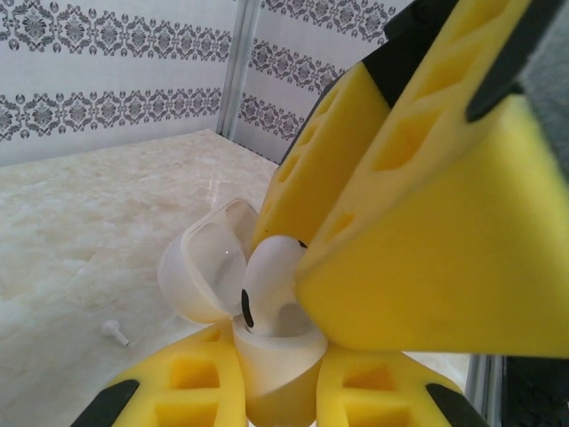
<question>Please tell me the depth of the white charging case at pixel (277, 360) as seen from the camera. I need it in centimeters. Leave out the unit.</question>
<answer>6.7</answer>
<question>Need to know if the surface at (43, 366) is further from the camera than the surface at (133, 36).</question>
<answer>no</answer>
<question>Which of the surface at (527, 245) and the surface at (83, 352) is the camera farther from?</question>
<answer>surface at (83, 352)</answer>
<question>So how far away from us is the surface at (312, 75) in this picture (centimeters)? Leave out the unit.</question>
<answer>79.5</answer>
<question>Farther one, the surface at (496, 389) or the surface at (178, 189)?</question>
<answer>surface at (178, 189)</answer>
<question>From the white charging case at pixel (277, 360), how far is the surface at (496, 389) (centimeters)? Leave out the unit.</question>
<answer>47.2</answer>
